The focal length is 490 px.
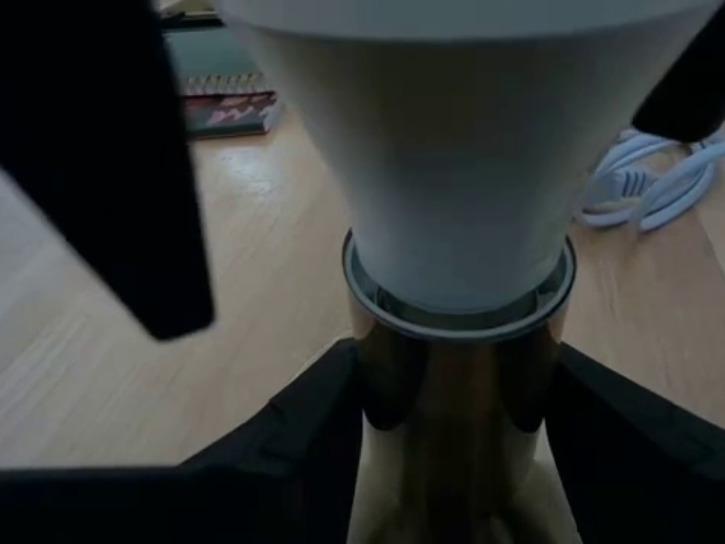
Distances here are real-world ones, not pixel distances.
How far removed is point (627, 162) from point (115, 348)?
228mm

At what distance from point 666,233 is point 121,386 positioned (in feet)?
0.735

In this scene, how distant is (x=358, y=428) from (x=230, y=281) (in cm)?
13.6

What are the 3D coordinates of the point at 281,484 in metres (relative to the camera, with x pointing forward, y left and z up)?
(0.053, 0.009, -0.023)

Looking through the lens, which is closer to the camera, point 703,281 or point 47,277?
point 703,281

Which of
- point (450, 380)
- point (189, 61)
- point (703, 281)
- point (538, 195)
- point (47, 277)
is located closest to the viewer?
point (538, 195)

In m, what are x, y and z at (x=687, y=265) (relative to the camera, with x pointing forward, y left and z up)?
(0.184, -0.130, 0.003)

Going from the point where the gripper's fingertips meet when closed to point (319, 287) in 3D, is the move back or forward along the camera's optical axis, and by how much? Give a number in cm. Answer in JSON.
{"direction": "forward", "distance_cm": 9.4}

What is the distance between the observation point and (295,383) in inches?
3.24

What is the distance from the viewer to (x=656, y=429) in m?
0.062

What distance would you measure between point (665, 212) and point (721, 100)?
0.153m

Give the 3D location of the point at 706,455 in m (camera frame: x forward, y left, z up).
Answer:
(0.055, -0.042, -0.022)

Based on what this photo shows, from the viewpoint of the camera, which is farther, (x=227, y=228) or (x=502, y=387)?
(x=227, y=228)

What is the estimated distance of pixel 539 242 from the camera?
2.57 inches

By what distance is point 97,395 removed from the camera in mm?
177

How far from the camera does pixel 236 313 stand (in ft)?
0.651

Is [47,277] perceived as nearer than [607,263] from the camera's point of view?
No

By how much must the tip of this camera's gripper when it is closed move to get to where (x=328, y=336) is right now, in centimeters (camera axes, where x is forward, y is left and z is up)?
(7.3, 3.2, -0.4)

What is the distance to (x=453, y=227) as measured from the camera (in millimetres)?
60

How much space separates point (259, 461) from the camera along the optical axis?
0.059 m

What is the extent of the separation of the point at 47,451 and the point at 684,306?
0.728 feet

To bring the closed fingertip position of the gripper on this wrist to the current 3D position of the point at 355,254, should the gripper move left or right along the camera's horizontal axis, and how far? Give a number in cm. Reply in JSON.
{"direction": "left", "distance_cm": 2.1}

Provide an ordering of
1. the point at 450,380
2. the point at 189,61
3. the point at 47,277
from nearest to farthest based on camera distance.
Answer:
the point at 450,380 → the point at 47,277 → the point at 189,61

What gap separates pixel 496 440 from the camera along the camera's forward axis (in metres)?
0.089

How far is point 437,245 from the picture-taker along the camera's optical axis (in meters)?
0.064

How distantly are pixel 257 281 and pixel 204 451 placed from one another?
0.152 m

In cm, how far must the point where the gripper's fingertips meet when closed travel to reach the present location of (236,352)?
10.0
